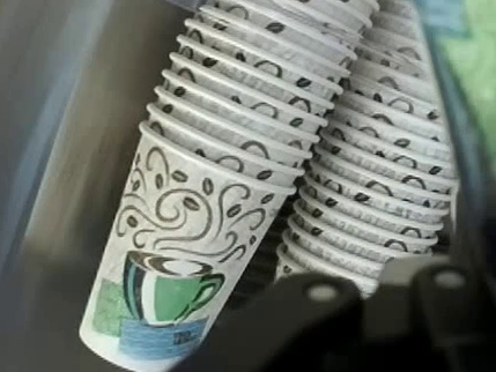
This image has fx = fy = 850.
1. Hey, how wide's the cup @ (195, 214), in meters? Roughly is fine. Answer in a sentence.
The physical width of the cup @ (195, 214) comes out to 0.07 m.
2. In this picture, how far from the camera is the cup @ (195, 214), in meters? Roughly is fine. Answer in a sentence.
From the lens, the cup @ (195, 214) is about 0.41 m away.
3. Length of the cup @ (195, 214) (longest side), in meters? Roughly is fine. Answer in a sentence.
Tip to tip, the cup @ (195, 214) measures about 0.11 m.
